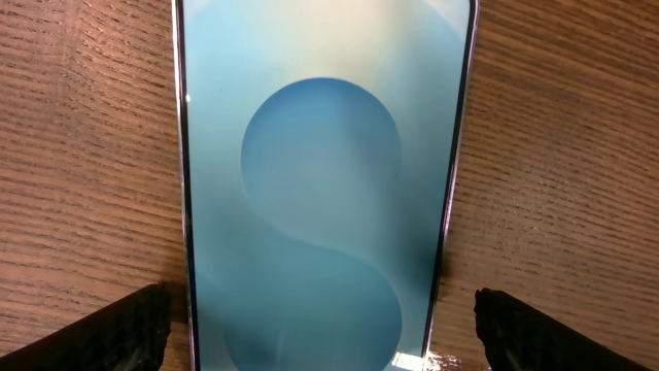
The axial distance from the jaws to the phone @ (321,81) is 0.016 meters.
The end effector points straight at the phone after shifting 0.001 meters to the left and 0.059 meters up.
